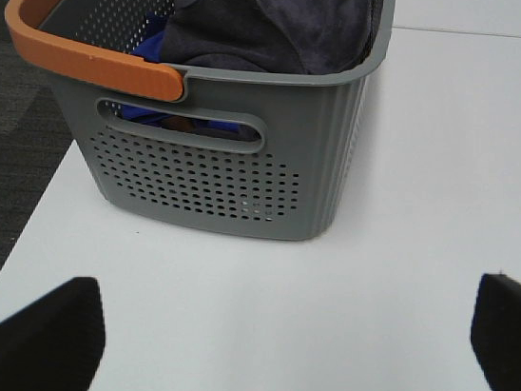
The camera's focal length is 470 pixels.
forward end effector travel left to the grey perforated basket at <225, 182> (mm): 247
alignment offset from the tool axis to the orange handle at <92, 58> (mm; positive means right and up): [-117, 43]
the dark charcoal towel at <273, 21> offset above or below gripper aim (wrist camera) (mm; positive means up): 59
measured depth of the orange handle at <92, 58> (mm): 289
